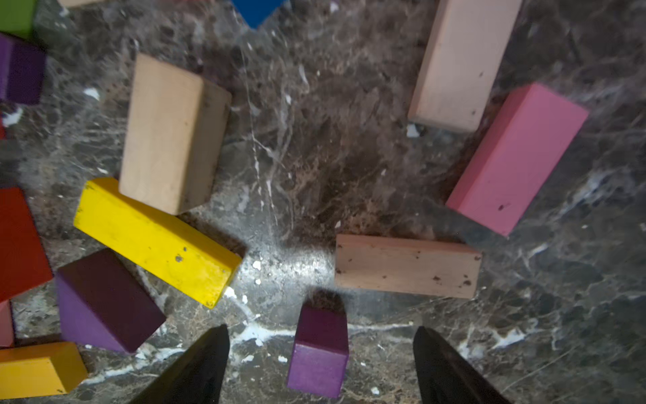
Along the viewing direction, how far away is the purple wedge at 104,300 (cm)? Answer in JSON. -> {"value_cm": 13.3}
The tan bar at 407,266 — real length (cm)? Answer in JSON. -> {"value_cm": 7.6}
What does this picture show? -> Colored and plain wooden blocks of various shapes lie scattered on a dark marbled surface, with two dark gripper fingers at the bottom edge.
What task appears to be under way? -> Possibly picking up a block
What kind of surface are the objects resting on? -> A dark, marble-patterned surface
